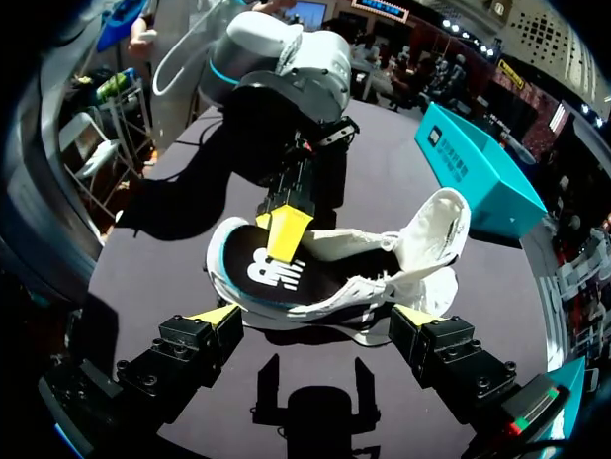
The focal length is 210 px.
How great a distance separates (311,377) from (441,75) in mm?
4951

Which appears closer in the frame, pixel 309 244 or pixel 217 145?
pixel 309 244

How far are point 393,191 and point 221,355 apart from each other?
0.387 meters

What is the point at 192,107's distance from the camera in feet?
2.267

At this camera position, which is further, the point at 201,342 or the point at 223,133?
the point at 223,133

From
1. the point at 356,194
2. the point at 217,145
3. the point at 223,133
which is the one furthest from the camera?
the point at 223,133

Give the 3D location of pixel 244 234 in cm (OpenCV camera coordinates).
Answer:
(-4.4, 0.4, 14.6)

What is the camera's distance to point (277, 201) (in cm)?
15.8

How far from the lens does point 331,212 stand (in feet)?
1.044

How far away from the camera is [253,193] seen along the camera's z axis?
0.319m

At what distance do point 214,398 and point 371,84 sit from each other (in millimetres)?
2901

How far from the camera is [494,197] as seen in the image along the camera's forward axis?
268 mm

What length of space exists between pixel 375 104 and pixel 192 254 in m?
2.750

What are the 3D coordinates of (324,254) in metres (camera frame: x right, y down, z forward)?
(0.016, 0.021, 0.170)

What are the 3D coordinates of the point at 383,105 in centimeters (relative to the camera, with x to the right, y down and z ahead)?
(102.2, -168.7, 231.6)

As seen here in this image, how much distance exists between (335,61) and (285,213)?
0.209 metres

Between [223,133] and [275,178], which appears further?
[223,133]

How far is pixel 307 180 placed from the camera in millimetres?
162

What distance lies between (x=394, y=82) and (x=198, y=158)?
277.8 centimetres

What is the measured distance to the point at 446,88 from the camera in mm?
2564

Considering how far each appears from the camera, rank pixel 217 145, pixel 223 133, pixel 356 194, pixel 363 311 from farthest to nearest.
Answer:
pixel 223 133
pixel 217 145
pixel 356 194
pixel 363 311

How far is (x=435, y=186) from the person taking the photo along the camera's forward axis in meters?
0.415

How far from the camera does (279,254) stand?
15.0 centimetres
